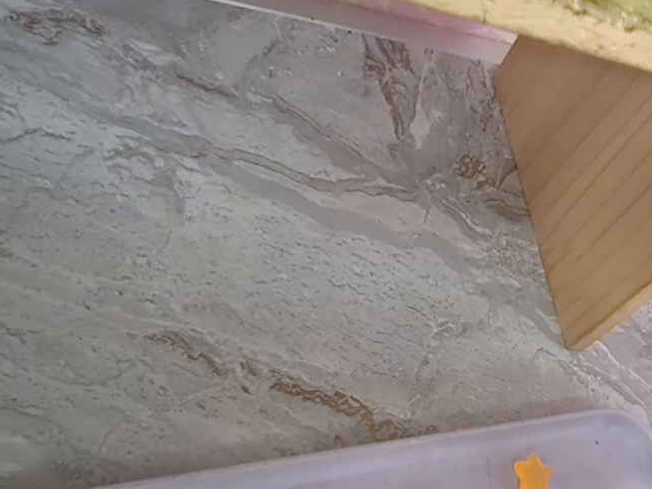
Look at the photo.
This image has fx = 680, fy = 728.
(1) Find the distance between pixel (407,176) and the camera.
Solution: Approximately 41.9 cm.
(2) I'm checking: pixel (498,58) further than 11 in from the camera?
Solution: Yes.
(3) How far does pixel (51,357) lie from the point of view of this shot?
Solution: Approximately 31.6 cm.
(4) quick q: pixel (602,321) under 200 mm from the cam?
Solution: No.
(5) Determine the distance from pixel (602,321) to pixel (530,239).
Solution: Approximately 8.2 cm.
